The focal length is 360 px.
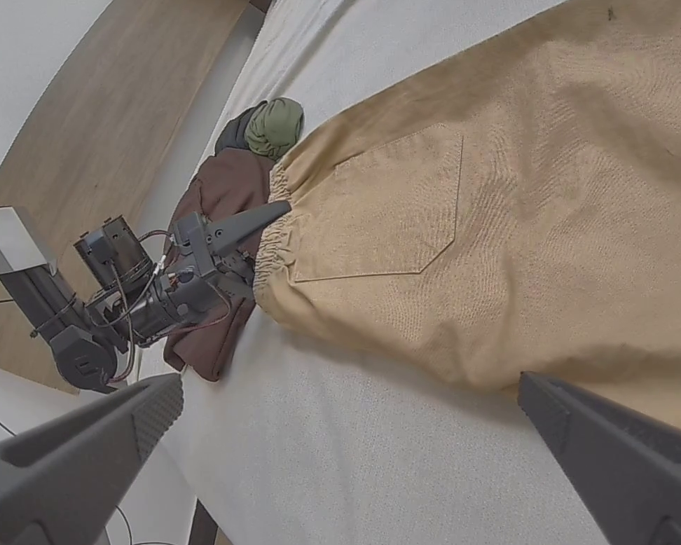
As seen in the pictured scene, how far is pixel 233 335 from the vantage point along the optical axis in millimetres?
437

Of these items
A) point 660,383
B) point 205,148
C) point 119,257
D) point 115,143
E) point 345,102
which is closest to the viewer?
point 660,383

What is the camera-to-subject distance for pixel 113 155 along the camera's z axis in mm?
848

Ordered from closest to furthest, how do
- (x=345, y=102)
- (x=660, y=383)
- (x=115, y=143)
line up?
1. (x=660, y=383)
2. (x=345, y=102)
3. (x=115, y=143)

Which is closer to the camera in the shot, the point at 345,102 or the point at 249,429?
the point at 249,429

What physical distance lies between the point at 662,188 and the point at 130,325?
16.35 inches

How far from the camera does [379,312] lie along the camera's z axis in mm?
221

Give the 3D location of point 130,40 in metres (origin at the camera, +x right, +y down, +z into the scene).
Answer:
(-0.649, -0.669, 0.857)

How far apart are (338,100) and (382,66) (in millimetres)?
82

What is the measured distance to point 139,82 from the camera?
2.892 ft

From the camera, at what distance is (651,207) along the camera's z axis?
0.468ft

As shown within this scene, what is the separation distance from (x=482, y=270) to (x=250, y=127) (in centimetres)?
47.4

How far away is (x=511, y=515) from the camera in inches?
6.27

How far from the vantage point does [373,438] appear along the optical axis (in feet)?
0.797

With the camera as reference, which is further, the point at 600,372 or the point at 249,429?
the point at 249,429

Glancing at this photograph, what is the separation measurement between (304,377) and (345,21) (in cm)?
53.9

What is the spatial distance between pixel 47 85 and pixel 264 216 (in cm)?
95.9

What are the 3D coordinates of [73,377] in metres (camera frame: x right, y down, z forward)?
(-0.264, 0.115, 0.317)

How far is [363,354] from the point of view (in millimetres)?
275

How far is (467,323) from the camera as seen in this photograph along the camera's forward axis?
0.188 meters

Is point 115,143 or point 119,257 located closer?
point 119,257

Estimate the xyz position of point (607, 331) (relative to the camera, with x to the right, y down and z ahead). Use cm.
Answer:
(11.5, 3.0, 13.8)

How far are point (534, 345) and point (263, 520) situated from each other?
28.4cm
